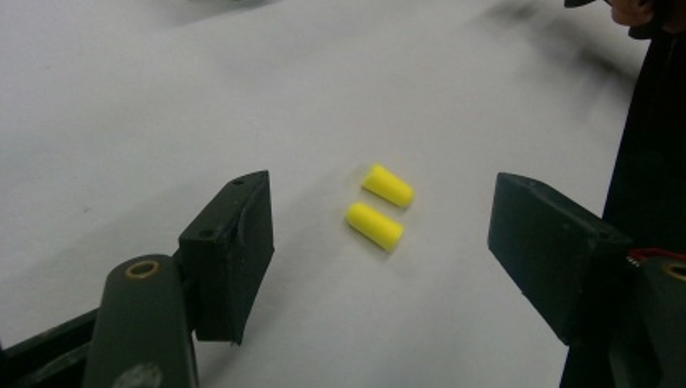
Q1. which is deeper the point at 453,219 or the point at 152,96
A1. The point at 453,219.

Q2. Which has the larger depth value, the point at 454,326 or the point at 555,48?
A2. The point at 555,48.

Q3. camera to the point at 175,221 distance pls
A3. 13.3 cm.

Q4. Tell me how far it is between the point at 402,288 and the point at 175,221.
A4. 9.5 cm.

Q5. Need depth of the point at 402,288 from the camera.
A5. 15.4 cm.

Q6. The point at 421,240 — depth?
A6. 17.0 cm.

